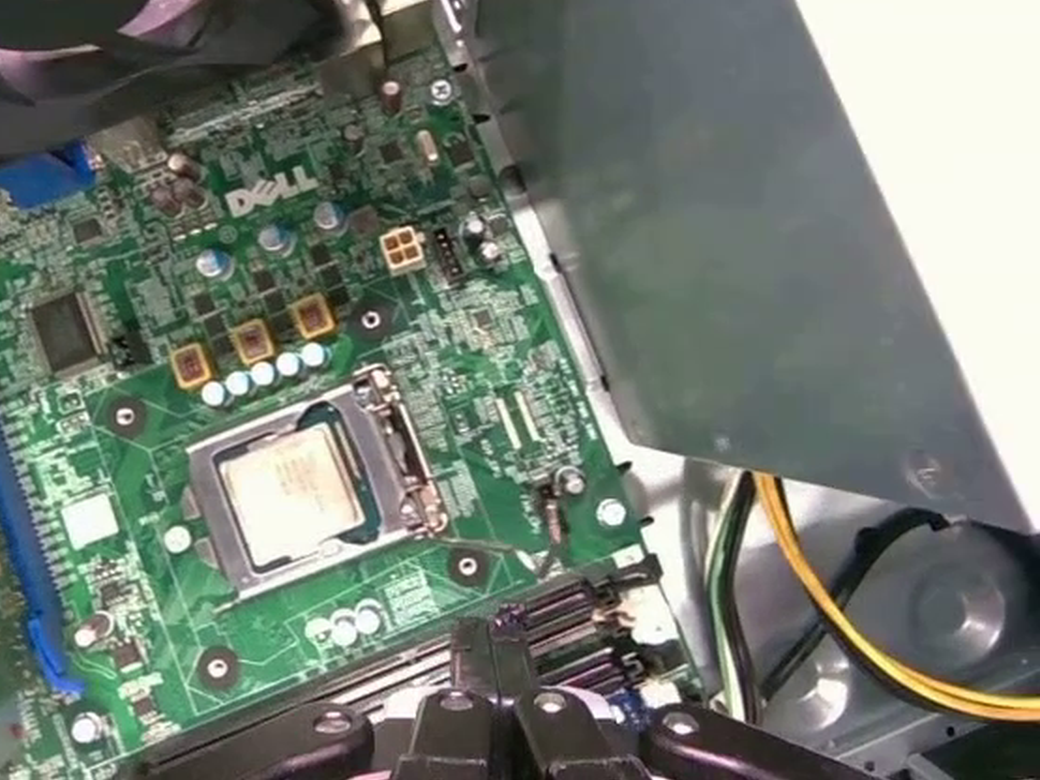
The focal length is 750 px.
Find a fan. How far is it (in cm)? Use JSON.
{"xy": [21, 15], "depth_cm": 12.4}
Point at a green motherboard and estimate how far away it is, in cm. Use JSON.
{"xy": [283, 385], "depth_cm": 21.3}
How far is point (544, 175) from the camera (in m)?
0.20
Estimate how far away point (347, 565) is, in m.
0.21
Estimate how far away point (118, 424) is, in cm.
21.2
